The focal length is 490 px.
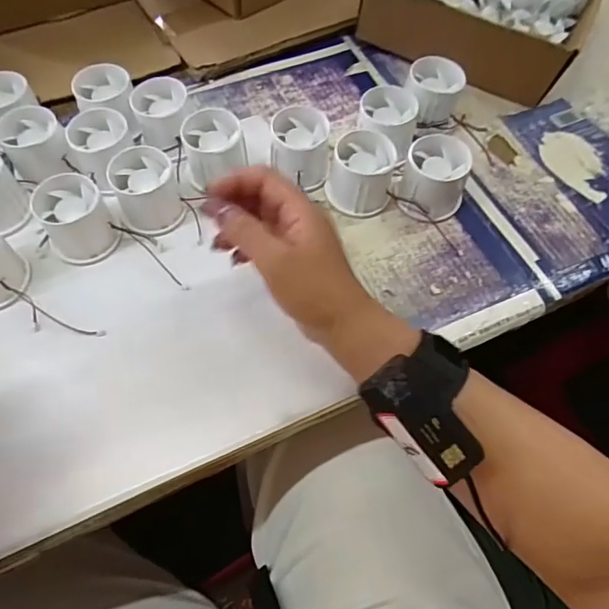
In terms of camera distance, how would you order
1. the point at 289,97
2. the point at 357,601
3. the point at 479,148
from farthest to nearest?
the point at 289,97
the point at 479,148
the point at 357,601

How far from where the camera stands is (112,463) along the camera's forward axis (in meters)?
0.344

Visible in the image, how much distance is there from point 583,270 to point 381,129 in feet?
0.679

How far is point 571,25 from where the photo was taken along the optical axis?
1.685 ft

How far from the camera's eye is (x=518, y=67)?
48.9cm

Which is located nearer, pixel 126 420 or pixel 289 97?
pixel 126 420

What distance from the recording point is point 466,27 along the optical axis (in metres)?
0.474

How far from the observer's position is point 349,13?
1.700 feet

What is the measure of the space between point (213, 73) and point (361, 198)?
222mm

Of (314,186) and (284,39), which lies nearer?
(314,186)

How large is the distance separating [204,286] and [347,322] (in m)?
0.151

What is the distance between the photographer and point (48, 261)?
408mm

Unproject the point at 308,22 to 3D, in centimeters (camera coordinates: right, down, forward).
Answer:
(0.5, -29.7, 51.9)

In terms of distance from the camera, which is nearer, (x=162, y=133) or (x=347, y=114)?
(x=162, y=133)

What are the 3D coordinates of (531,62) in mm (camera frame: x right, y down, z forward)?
(220, -234, 482)

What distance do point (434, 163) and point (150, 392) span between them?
294mm

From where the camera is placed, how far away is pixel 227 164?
16.29 inches

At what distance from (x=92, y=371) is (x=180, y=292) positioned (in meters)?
0.088

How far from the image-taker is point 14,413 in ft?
1.144

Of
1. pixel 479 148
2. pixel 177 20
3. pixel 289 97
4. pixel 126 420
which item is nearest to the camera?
pixel 126 420

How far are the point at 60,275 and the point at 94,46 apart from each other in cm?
31.1

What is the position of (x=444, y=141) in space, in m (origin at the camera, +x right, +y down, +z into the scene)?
(0.118, -0.138, 0.420)

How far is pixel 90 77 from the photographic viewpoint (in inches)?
17.84
